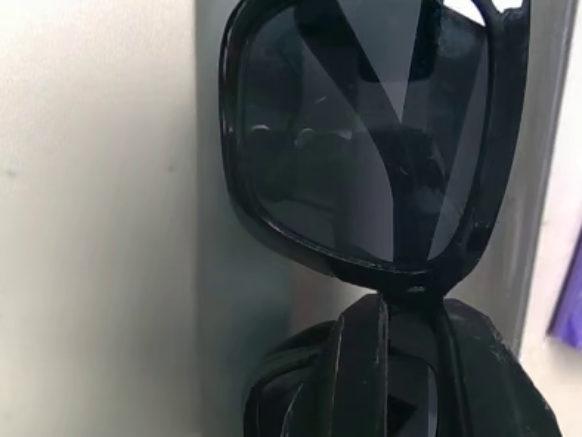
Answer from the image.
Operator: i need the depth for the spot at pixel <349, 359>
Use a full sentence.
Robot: Along the camera's viewing axis, the spot at pixel <349, 359> is 3.8 inches out.
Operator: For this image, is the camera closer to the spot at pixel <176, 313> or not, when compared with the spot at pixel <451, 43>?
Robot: no
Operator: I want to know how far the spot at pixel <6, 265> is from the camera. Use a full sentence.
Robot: The image puts the spot at pixel <6, 265> at a depth of 6.0 inches.
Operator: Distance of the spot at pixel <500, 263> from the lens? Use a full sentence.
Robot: The distance between the lens and the spot at pixel <500, 263> is 6.7 inches.
